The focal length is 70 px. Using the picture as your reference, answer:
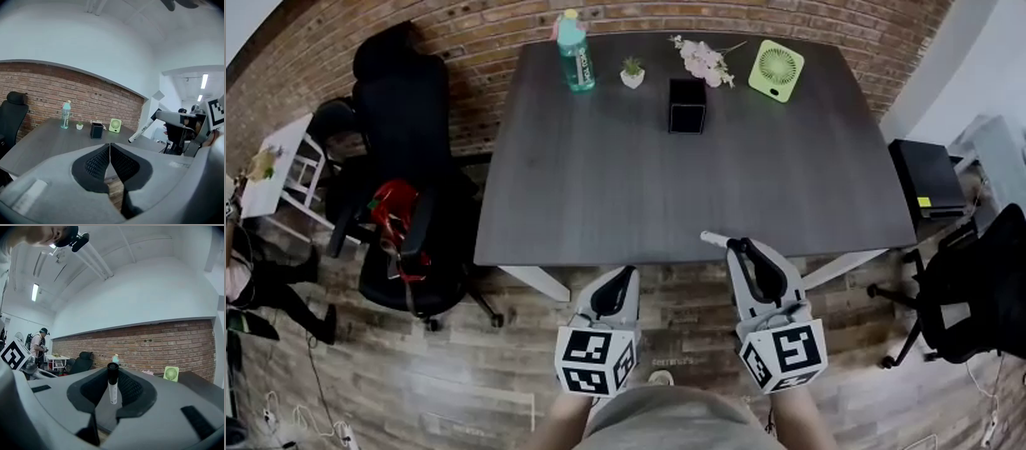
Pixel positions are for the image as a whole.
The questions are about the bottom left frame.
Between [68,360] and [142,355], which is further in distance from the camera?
[68,360]

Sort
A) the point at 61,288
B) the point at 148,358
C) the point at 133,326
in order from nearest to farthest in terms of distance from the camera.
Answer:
the point at 148,358 < the point at 133,326 < the point at 61,288

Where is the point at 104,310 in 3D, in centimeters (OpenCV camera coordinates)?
(-13.7, -50.8, 117.2)

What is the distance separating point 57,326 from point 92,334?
2.531m

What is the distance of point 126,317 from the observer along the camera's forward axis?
0.928m

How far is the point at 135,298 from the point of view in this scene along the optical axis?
901mm

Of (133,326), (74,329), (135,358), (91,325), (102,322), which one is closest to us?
(135,358)

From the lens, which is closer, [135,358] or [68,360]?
[135,358]

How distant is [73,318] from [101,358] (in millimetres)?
1465

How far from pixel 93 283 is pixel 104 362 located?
2238 mm

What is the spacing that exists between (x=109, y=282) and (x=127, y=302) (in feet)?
2.852

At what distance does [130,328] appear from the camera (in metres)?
1.011

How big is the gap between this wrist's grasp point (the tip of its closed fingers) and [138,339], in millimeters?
903

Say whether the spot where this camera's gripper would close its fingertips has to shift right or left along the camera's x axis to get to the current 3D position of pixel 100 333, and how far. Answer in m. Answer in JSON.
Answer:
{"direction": "left", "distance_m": 0.219}

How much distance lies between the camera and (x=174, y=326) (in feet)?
2.229

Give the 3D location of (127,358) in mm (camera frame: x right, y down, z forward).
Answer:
(233, 301, 959)

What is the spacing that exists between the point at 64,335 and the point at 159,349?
2485 millimetres

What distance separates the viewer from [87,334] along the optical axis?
1512 millimetres

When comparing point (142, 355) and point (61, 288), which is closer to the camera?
point (142, 355)

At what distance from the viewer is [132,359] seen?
36.30 inches

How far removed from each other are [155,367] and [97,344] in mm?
1061

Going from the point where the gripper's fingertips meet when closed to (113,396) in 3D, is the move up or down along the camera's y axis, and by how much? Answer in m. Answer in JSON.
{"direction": "down", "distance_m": 0.079}

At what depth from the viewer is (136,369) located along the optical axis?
0.862 meters

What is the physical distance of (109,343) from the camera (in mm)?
1164

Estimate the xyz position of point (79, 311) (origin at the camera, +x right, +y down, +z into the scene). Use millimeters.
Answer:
(-914, -735, 1675)

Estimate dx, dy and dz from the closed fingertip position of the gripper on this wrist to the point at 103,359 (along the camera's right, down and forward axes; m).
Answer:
(-0.145, 0.350, 1.057)

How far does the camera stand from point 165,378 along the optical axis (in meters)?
0.450
